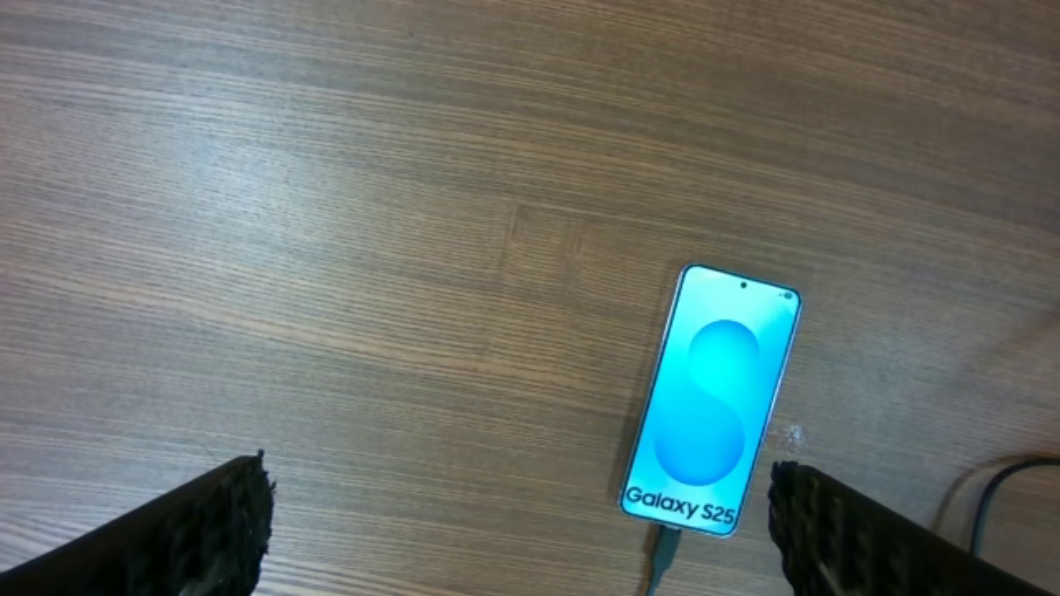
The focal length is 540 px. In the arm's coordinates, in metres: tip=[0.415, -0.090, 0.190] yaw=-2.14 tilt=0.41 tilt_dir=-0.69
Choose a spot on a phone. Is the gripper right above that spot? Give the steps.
Phone: pixel (734, 312)
Where the gripper would land: (509, 343)
Error right in the image ≈ 0.124 m
Error up in the image ≈ 0.019 m
Image right, in the arm's axes = (cos(yaw), sin(yaw)) = (cos(-2.14), sin(-2.14)) = (-0.539, -0.842)
Image up, in the arm's axes = (-sin(yaw), cos(yaw)) = (0.842, -0.539)
Move = error right × image right + error up × image up = 0.124 × (-0.539, -0.842) + 0.019 × (0.842, -0.539) = (-0.051, -0.115) m
Goal = tip + move = (0.415, -0.090) + (-0.051, -0.115) = (0.364, -0.205) m
Distance to move = √((-0.051)² + (-0.115)²) = 0.126 m
Lined up (within 0.02 m)? 0.126 ≥ 0.02, so no
